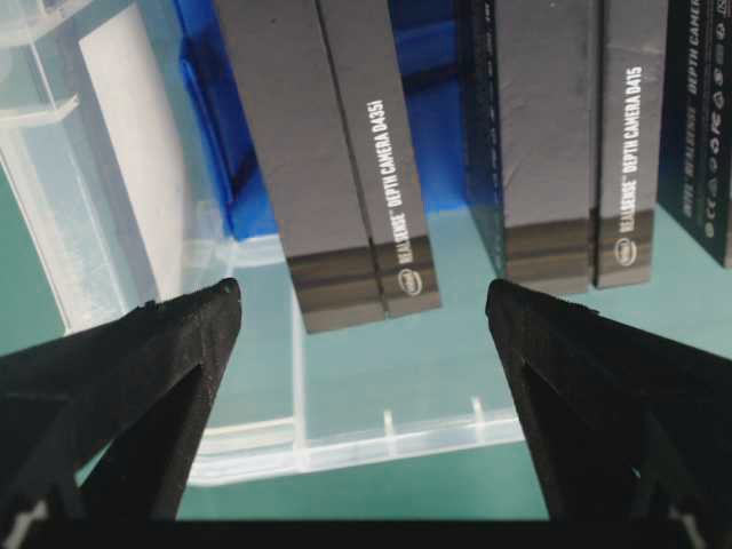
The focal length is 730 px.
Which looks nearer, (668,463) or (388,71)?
(668,463)

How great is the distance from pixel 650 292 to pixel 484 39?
0.418ft

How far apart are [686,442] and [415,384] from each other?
0.17 metres

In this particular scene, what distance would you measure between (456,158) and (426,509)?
9.96 inches

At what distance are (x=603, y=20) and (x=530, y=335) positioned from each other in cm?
13.7

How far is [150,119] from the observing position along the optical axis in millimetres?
246

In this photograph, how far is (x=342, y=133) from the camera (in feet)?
0.78

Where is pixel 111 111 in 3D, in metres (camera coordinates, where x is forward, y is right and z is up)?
(0.213, -0.071, 0.046)

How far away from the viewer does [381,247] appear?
0.848ft

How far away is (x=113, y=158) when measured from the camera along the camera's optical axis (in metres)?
0.21

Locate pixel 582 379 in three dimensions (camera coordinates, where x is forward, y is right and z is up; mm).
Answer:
(110, 34, -17)

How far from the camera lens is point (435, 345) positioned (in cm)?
27.8

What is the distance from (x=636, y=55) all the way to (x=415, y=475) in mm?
309

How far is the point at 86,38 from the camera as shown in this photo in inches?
7.94

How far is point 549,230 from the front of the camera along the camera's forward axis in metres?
0.26

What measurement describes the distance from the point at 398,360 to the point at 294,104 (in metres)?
0.10

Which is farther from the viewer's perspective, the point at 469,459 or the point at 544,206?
the point at 469,459

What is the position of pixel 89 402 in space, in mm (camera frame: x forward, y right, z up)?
(99, -36, -18)

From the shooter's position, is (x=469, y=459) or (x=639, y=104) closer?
(x=639, y=104)

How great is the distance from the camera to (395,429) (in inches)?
9.52

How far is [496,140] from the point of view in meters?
0.25

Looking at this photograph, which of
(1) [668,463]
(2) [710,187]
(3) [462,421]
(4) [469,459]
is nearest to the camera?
(1) [668,463]

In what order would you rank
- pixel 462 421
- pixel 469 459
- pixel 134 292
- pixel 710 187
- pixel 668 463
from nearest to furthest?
1. pixel 668 463
2. pixel 134 292
3. pixel 462 421
4. pixel 710 187
5. pixel 469 459
